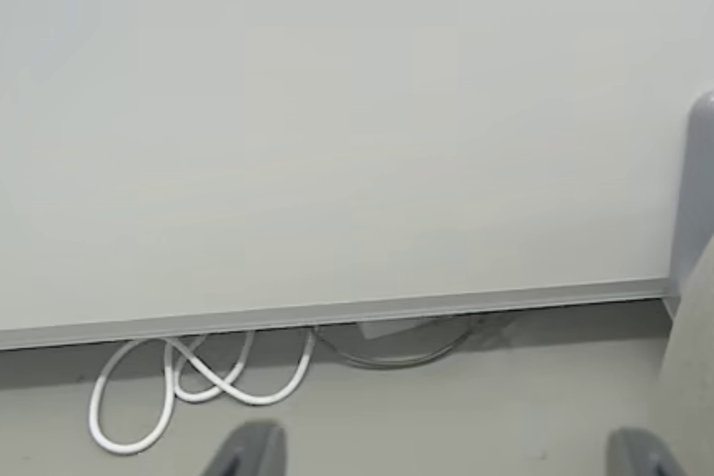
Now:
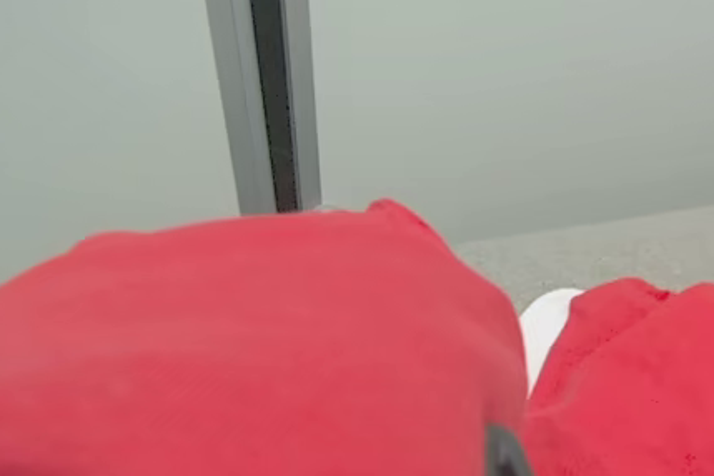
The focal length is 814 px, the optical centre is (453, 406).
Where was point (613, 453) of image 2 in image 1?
out of view
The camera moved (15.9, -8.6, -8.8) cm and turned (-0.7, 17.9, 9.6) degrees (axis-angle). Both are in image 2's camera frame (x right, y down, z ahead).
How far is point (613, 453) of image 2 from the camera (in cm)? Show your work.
Same point in image 1: out of view, so can't triangulate
Estimated depth: about 24.8 cm
